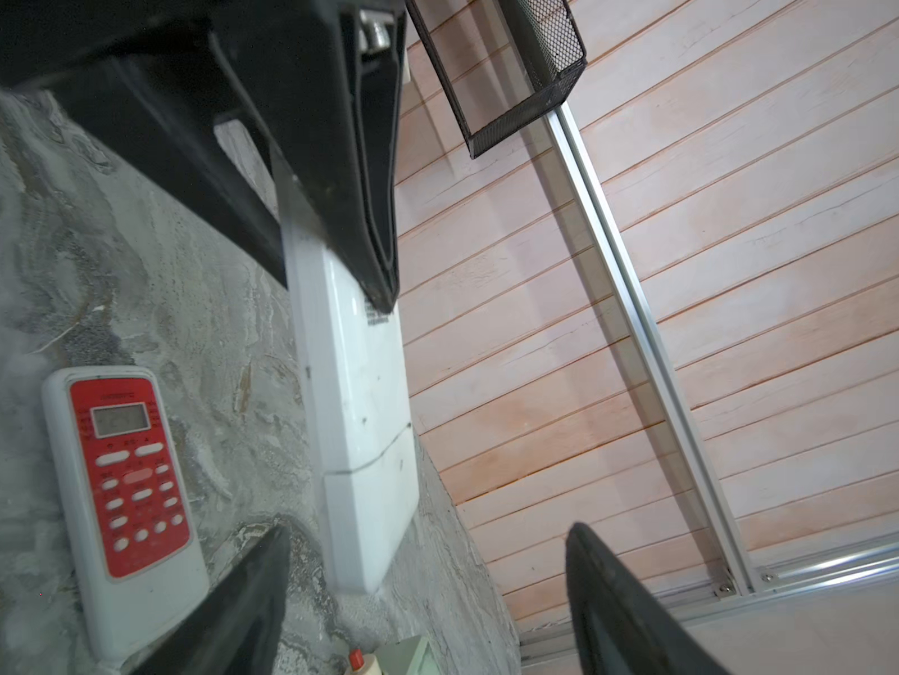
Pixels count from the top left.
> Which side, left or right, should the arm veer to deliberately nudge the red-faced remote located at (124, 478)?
Left.
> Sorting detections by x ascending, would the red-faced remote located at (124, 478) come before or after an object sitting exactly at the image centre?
Before.
